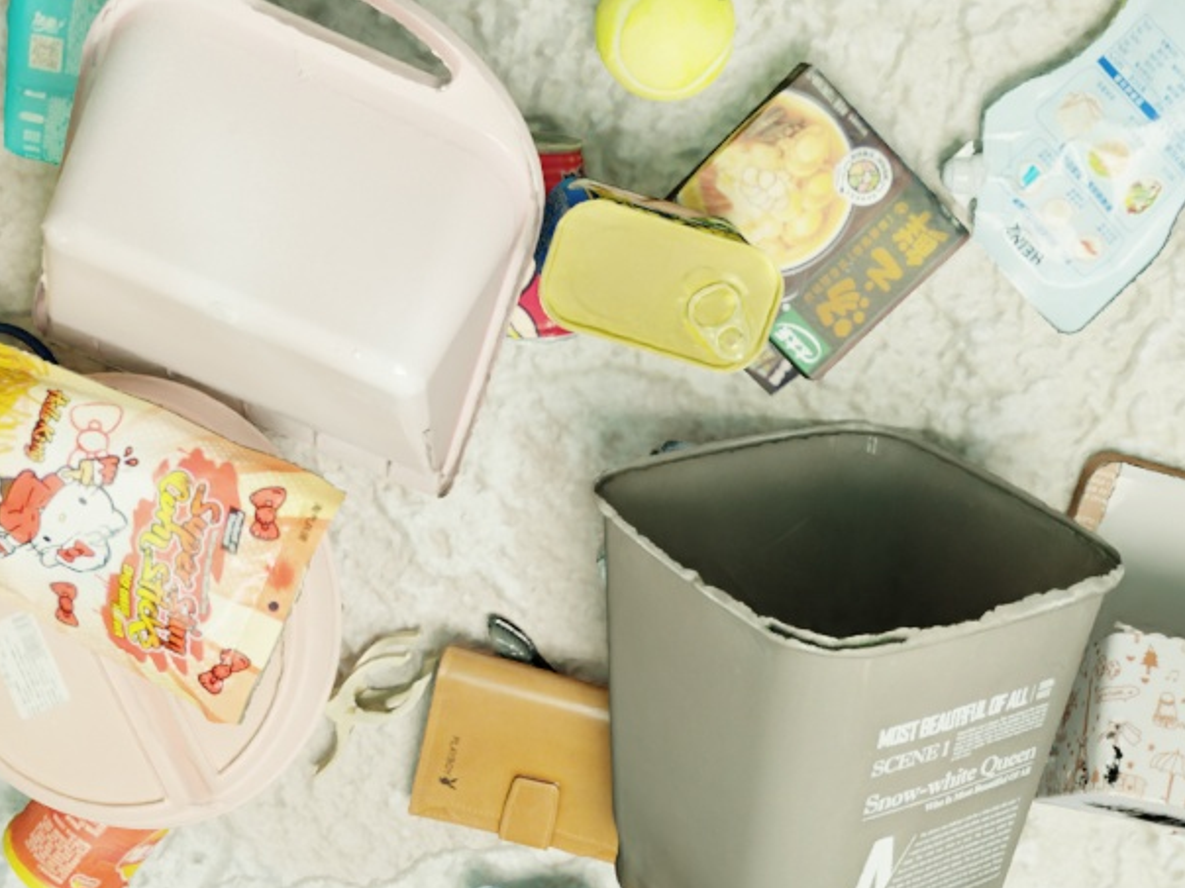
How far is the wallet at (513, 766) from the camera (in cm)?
95.4
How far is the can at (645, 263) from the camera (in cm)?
79.5
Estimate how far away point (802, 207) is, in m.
0.842
